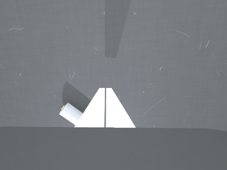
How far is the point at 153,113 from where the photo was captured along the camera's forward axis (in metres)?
0.133

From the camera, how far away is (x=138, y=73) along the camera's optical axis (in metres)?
0.114

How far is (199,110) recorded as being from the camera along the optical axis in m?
0.134

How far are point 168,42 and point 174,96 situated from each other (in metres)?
0.057

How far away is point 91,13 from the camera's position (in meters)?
0.092

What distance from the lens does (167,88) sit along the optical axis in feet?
0.400

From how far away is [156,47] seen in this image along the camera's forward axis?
0.105 meters

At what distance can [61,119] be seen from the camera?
0.436ft

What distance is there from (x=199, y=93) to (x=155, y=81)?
49 mm

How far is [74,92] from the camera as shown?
0.395ft

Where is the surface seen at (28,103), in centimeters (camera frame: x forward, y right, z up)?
(12.4, -9.7, -2.1)

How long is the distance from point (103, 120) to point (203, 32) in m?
0.114

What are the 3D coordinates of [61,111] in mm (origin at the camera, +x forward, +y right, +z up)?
(112, -52, -27)

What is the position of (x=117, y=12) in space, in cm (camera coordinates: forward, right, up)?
(9.3, 0.3, 6.1)

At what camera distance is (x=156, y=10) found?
9.4cm
